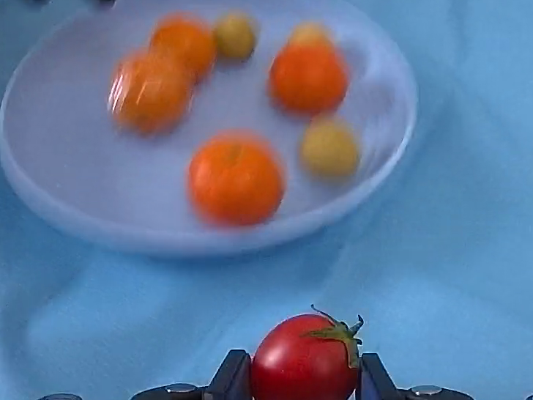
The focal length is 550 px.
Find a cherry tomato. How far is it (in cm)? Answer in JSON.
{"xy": [304, 374], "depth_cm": 12.5}
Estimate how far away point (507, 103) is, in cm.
28.3
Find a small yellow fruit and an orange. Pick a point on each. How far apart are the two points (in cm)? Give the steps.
Small yellow fruit: at (329, 149), depth ≈ 22.6 cm
Orange: at (235, 173), depth ≈ 20.0 cm
Difference in the image plane ≈ 3.8 cm
Depth difference = 22.6 - 20.0 = 2.6 cm
Straight-line distance = √(difference in the image plane² + depth difference²) = √(3.8² + 2.6²) = 4.6 cm
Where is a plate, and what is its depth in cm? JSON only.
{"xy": [109, 186], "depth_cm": 22.3}
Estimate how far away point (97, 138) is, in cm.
23.8
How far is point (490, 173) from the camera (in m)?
0.247
